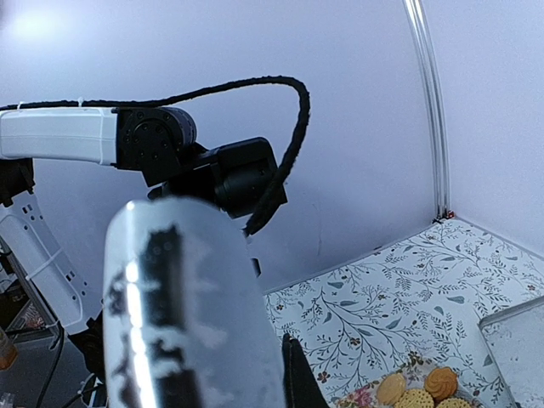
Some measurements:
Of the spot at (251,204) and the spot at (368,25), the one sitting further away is the spot at (368,25).
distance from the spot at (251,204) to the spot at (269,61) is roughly 0.360 m
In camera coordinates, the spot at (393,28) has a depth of 0.535 m.
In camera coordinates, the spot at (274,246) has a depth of 0.611 m.
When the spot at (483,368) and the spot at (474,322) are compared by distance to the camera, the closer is the spot at (483,368).
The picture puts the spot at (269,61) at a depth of 0.505 m.
